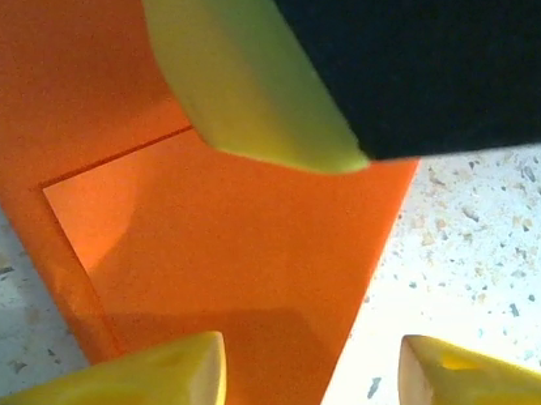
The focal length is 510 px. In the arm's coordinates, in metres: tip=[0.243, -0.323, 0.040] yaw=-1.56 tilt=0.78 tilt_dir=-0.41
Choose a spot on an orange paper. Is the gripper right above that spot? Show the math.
Orange paper: at (175, 238)
Spot straight below the gripper: (273, 349)
Gap right in the picture ≈ -0.024 m
Gap up in the picture ≈ 0.024 m
Picture right, in the arm's axes = (cos(yaw), sin(yaw)) = (cos(-1.56), sin(-1.56)) = (0.011, -1.000)
Picture up, in the arm's axes = (-sin(yaw), cos(yaw)) = (1.000, 0.011)
Move = gap right · picture right + gap up · picture up = -0.024 · (0.011, -1.000) + 0.024 · (1.000, 0.011) = (0.024, 0.024) m
Target = tip + move = (0.243, -0.323) + (0.024, 0.024) = (0.267, -0.299) m
Distance to move = √(0.024² + 0.024²) = 0.034 m
Lined up (within 0.02 m)? 0.034 ≥ 0.02, so no
